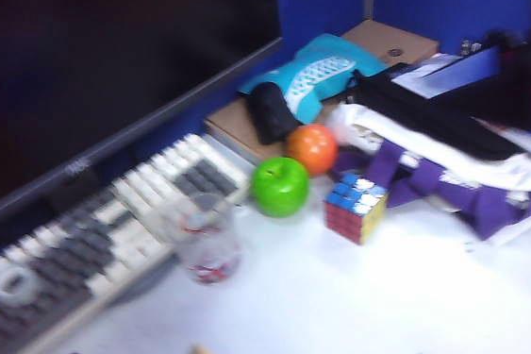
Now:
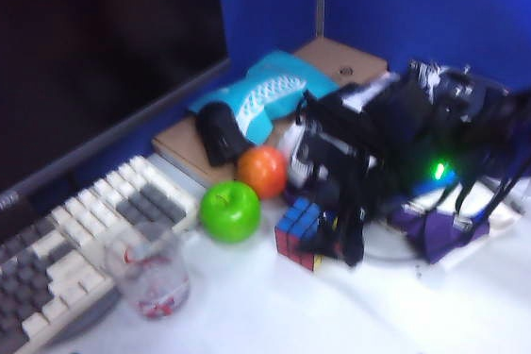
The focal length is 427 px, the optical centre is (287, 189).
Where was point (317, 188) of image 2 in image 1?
[366, 164]
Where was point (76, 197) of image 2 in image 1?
[135, 170]
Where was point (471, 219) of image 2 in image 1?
[525, 196]
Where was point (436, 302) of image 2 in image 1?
[487, 278]
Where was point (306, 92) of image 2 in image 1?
[356, 72]
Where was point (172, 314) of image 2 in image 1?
[223, 280]
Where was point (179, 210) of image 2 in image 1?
[231, 184]
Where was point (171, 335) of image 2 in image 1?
[222, 299]
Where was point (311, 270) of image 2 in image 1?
[359, 243]
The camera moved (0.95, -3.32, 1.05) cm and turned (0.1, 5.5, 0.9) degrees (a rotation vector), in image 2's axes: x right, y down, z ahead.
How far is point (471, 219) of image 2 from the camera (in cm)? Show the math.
Match in image 1: (525, 196)
Lens distortion: small
Without the rotation = (525, 196) rotated by (-0.1, -5.5, -0.9) degrees = (474, 193)
Parallax in y = 193 - 219 = -26 px
Pixels from centre = 193 - 189 = 4 px
Depth = (focal length * move down - pixels from centre * move ahead) / parallax = (427 * (-3.32) - 4 * 1.05) / (-26) = (-1417.64 - 4.2) / (-26) = -1421.84 / (-26) = 54.7 cm
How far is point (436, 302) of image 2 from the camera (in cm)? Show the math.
Match in image 1: (487, 278)
Lens distortion: small
Without the rotation = (487, 278) rotated by (-0.1, -5.5, -0.9) degrees = (440, 273)
Parallax in y = 273 - 302 = -29 px
Pixels from centre = 273 - 189 = 84 px
Depth = (focal length * move down - pixels from centre * move ahead) / parallax = (427 * (-3.32) - 84 * 1.05) / (-29) = (-1417.64 - 88.2) / (-29) = -1505.84 / (-29) = 51.9 cm
